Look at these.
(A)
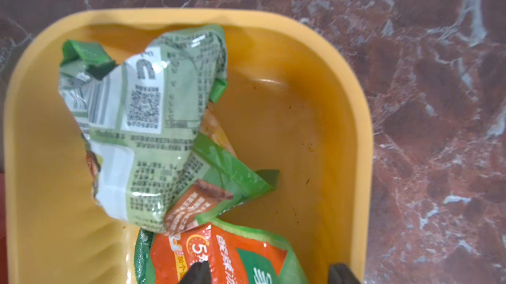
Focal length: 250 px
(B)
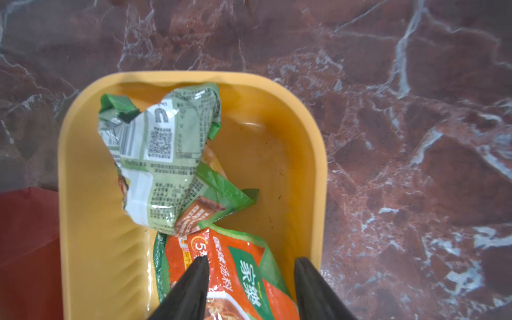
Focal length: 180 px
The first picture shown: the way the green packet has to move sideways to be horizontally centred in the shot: right.
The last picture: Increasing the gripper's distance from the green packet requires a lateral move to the right.
